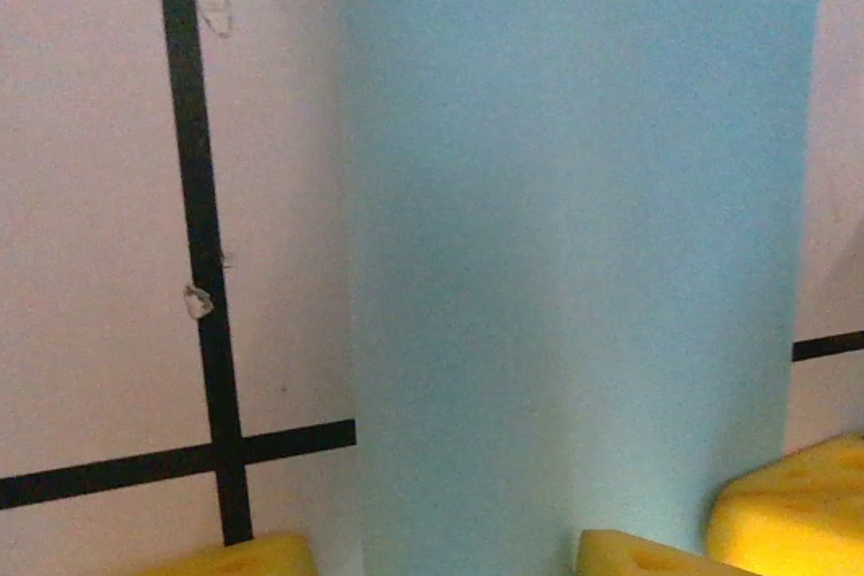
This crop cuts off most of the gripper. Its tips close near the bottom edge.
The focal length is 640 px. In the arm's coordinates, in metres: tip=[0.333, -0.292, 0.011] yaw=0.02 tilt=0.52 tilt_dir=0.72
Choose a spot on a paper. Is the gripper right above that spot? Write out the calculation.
Paper: at (575, 258)
Where the gripper would land: (421, 542)
Error right in the image: about 0.026 m
Error up in the image: about 0.042 m
Image right, in the arm's axes = (cos(yaw), sin(yaw)) = (cos(0.02), sin(0.02)) = (1.000, 0.020)
Image up, in the arm's axes = (-sin(yaw), cos(yaw)) = (-0.020, 1.000)
Move = error right * image right + error up * image up = 0.026 * (1.000, 0.020) + 0.042 * (-0.020, 1.000) = (0.025, 0.043) m
Goal = tip + move = (0.333, -0.292) + (0.025, 0.043) = (0.358, -0.249) m
Length of the move = sqrt(0.025^2 + 0.043^2) = 0.050 m
Lined up (within 0.02 m)? 0.050 >= 0.02, so no
